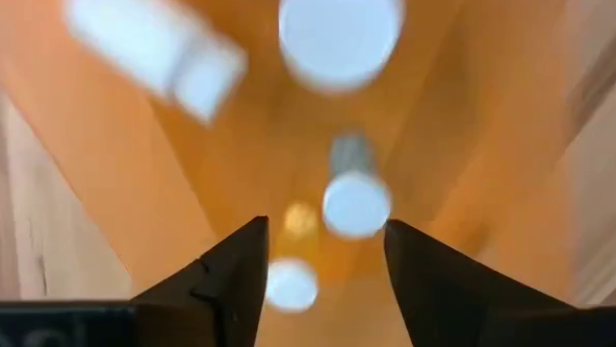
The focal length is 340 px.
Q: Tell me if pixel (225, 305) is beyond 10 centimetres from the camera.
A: no
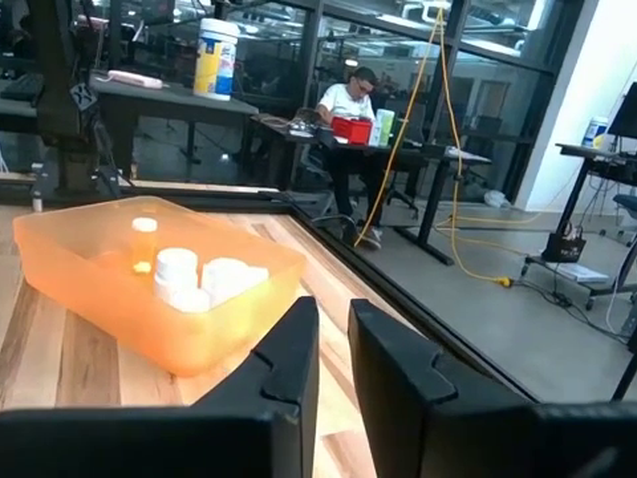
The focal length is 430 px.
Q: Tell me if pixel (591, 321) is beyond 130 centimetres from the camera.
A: yes
